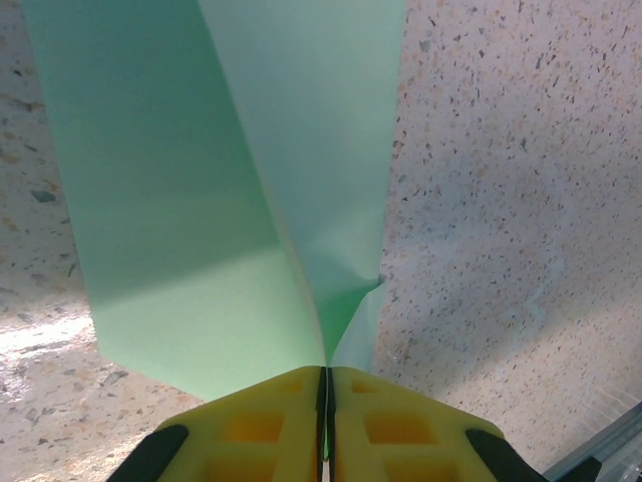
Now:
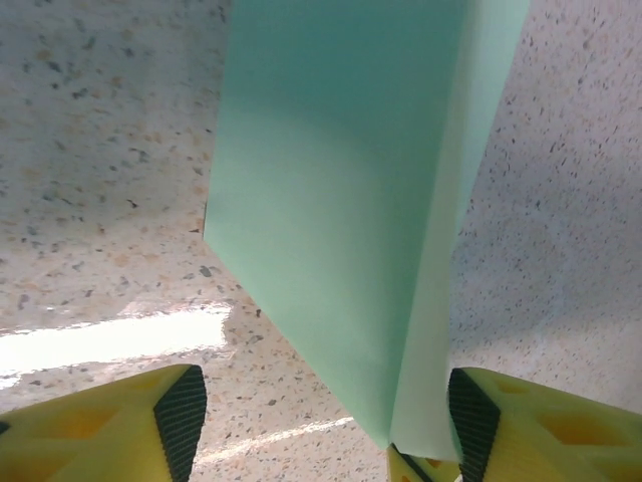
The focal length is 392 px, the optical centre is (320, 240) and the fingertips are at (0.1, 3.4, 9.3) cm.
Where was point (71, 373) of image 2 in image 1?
out of view
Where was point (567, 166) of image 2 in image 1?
[560, 87]
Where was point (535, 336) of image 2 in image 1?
[531, 309]
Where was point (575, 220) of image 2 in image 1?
[574, 160]
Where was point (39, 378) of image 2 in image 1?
out of view
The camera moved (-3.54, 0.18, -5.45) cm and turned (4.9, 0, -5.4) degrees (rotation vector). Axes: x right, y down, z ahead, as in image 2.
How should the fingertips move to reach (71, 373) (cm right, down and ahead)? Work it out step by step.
In image 1: out of view, so can't triangulate
Estimated depth ≈ 13.0 cm
Right of the camera ≈ -8.4 cm
Down from the camera ≈ 4.5 cm
Offset = (right, down, depth) − fingertips = (-8.4, 4.5, 13.0) − (0.1, 3.4, 9.3) = (-8.5, 1.1, 3.7) cm
Between the fingers? no
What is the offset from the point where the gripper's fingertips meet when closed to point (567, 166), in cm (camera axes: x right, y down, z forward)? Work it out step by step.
In image 1: (560, 87)
Lens distortion: small
With the camera's turn undone = (560, 87) rotated by (-4.9, 0, 5.4) degrees = (565, 147)
Parallax in y = 147 − 166 = -19 px
Pixels from centre = 147 − 240 = -93 px
Depth = (focal length × move down − pixels from centre × move ahead) ÷ parallax = (392 × 0.18 − (-93) × (-5.45)) ÷ (-19) = (70.56 − 506.85) ÷ (-19) = -436.29 ÷ (-19) = 23.0 cm
Right of the camera ≈ 14.7 cm
Down from the camera ≈ -4.4 cm
Offset = (right, down, depth) − fingertips = (14.7, -4.4, 23.0) − (0.1, 3.4, 9.3) = (14.6, -7.8, 13.7) cm
Between the fingers? no
